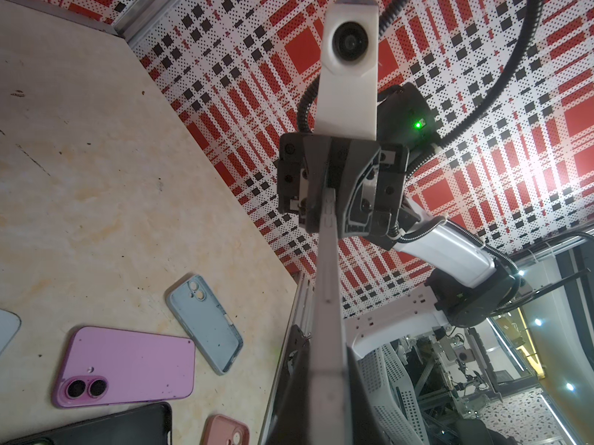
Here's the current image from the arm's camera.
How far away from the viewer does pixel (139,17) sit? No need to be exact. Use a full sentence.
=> Measured from the camera, pixel (139,17) is 61 centimetres away.
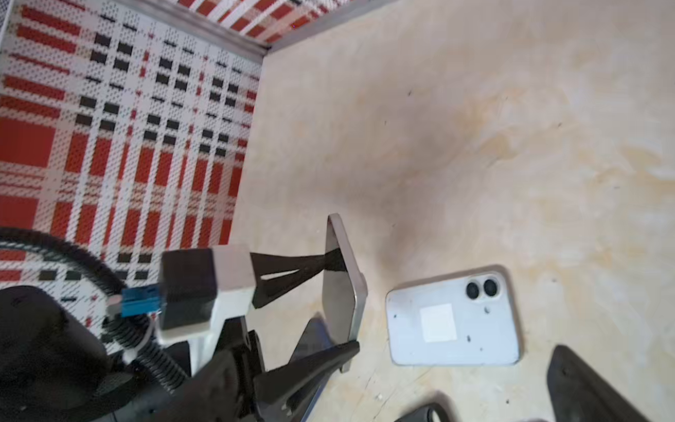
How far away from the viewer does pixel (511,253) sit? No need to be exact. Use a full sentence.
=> Measured from the camera, pixel (511,253) is 29 centimetres away.
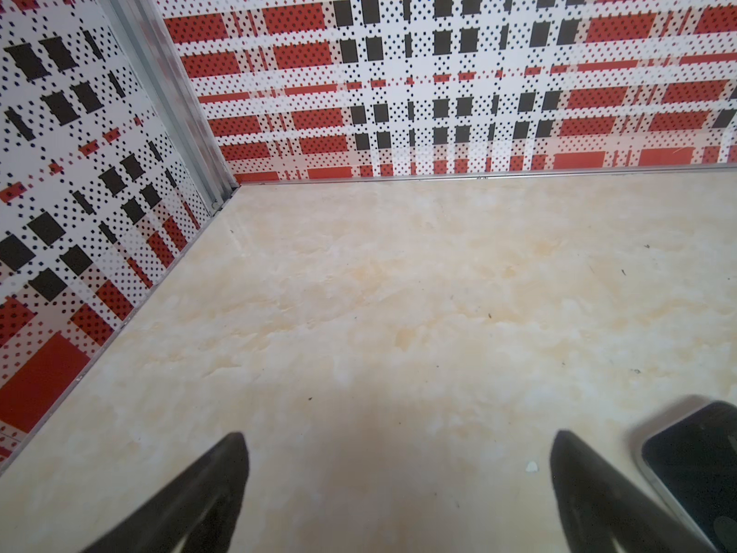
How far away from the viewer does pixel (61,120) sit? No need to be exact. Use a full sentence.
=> Measured from the camera, pixel (61,120) is 31 centimetres away.
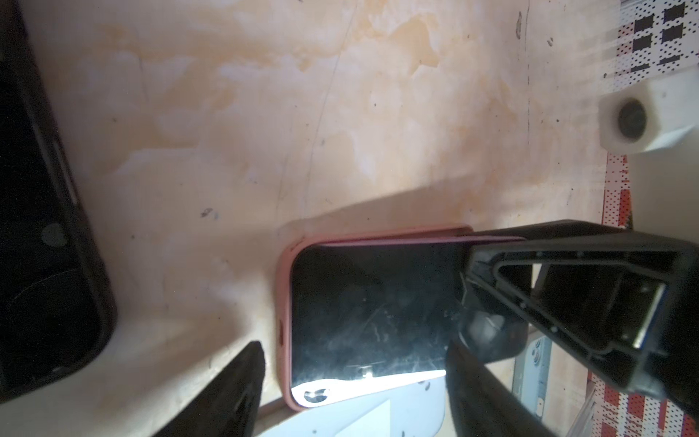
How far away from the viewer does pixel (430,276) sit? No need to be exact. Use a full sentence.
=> Measured from the camera, pixel (430,276) is 13 centimetres away.
